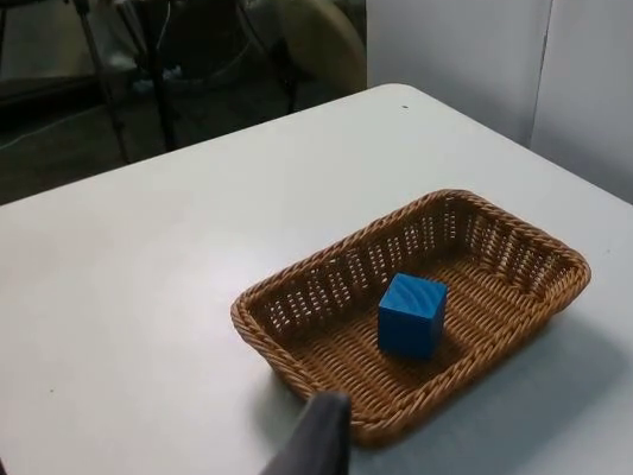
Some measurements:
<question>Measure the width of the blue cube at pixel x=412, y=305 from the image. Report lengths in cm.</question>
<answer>about 5.8 cm</answer>
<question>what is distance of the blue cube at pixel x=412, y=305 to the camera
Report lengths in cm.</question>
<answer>about 62.7 cm</answer>
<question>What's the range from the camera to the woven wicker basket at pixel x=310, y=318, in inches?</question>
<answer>about 26.8 in</answer>
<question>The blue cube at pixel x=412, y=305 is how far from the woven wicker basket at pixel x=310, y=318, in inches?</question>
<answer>about 4.3 in</answer>
